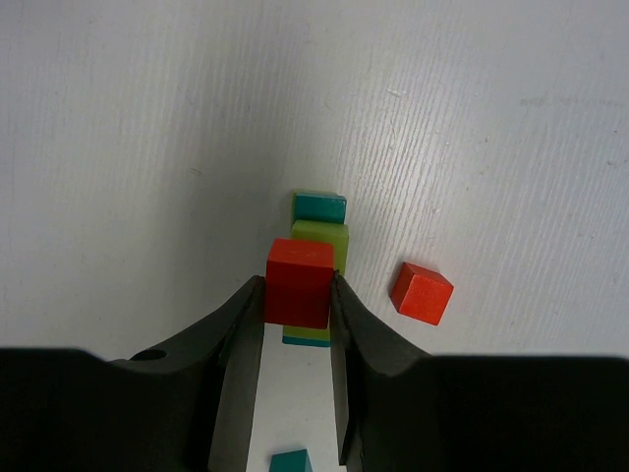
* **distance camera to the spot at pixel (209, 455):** 73 millimetres
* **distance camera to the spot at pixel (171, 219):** 233 millimetres
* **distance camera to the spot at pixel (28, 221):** 235 millimetres
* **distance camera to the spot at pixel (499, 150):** 221 millimetres
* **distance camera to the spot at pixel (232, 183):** 228 millimetres
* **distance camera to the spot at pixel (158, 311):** 245 millimetres
